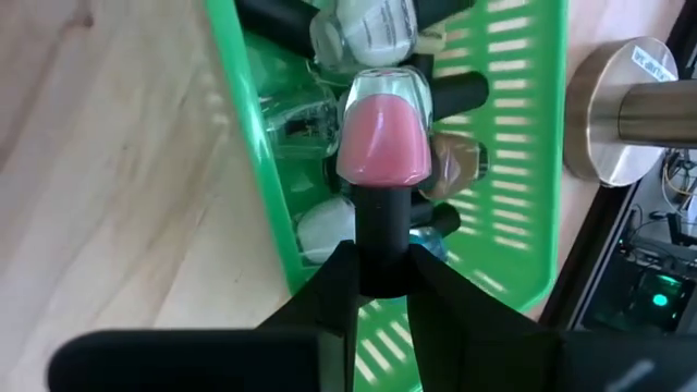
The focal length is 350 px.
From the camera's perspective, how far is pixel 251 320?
0.486ft

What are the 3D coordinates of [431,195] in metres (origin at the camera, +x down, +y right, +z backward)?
(-0.001, 0.034, -0.142)

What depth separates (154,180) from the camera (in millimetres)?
116

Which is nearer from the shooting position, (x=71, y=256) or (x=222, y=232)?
(x=71, y=256)

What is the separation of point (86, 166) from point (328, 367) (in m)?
0.104

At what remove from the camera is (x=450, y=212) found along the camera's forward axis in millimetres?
164

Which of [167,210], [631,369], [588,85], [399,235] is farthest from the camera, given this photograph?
[588,85]

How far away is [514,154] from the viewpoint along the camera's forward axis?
0.151m

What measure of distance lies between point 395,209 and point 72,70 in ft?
0.324

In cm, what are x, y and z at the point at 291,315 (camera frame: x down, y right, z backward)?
(2.1, -1.0, -6.3)

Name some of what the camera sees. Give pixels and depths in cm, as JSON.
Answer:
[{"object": "black cap", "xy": [382, 234], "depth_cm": 9.4}, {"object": "basket", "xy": [467, 54], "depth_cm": 14.6}]

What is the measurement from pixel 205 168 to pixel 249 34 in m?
0.048

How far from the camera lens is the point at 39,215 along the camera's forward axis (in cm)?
10.3

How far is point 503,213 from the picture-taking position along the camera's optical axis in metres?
0.162

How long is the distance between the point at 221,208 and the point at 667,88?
25.8 cm

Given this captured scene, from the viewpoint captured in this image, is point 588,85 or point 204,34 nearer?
point 204,34

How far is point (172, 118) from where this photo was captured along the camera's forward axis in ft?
0.375

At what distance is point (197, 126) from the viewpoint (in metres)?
0.119
